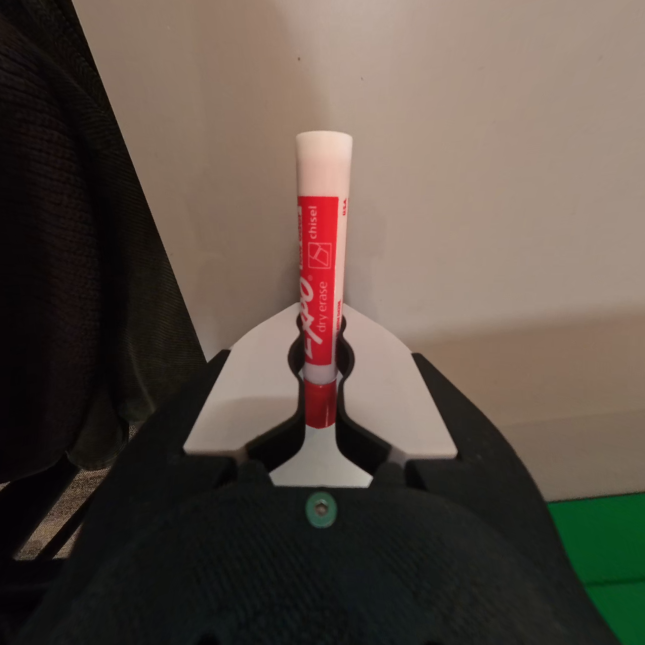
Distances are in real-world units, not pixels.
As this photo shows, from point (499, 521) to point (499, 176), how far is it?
5.72 inches

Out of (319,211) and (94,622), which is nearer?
(94,622)

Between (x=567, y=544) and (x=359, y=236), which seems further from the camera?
(x=567, y=544)

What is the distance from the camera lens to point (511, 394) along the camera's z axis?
6.69 inches

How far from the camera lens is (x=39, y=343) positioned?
0.557 ft

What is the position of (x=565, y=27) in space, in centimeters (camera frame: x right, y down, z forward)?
(10.3, -12.5, 11.4)

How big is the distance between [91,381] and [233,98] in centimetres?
20.5

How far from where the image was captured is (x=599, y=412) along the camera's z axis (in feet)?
0.570

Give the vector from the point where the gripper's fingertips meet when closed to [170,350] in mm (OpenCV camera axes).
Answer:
(-120, 29, 69)

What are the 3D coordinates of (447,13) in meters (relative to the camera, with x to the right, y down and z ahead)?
(0.052, -0.129, 0.113)

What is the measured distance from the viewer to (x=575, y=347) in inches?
6.30

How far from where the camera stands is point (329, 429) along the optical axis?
17.7 centimetres

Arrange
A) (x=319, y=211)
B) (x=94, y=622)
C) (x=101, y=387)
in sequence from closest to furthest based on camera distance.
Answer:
(x=94, y=622) → (x=319, y=211) → (x=101, y=387)

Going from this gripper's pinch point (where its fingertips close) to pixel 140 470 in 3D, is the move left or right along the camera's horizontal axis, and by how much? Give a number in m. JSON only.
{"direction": "left", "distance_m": 0.040}

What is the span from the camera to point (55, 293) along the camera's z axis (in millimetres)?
165

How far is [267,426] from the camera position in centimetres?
7.0

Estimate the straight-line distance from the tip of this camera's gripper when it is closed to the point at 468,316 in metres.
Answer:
0.084

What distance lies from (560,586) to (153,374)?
0.827 feet

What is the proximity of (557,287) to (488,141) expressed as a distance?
8.6cm

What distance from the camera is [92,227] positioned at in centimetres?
16.5

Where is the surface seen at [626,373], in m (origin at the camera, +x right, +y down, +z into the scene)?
(0.185, 0.031, 0.165)

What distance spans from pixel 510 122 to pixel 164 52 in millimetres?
157

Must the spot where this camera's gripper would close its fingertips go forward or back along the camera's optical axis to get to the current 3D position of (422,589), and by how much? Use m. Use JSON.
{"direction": "back", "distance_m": 0.104}

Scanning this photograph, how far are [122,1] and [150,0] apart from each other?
0.012 metres

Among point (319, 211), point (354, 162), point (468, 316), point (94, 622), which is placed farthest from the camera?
point (468, 316)

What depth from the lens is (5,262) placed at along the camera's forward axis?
0.477 ft
